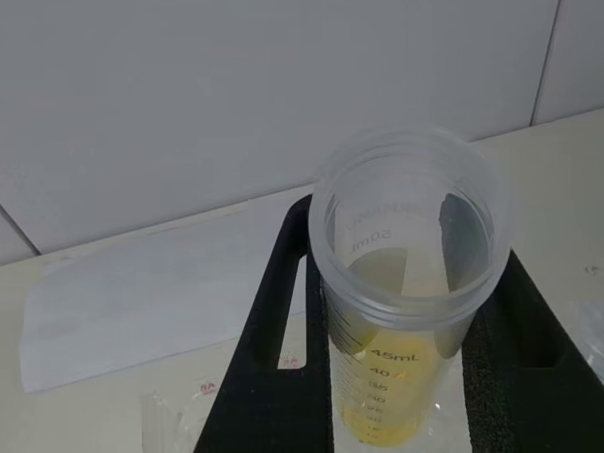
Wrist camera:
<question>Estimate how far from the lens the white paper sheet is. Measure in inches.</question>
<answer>13.1</answer>
